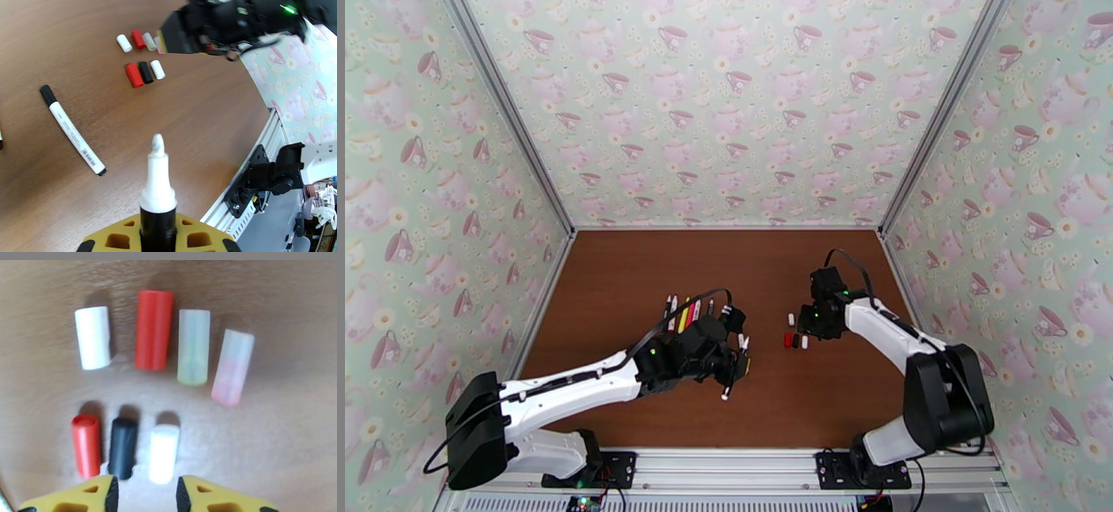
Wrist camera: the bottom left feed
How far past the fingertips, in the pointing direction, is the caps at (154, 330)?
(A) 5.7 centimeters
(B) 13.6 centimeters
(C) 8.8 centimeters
(A) 5.7 centimeters
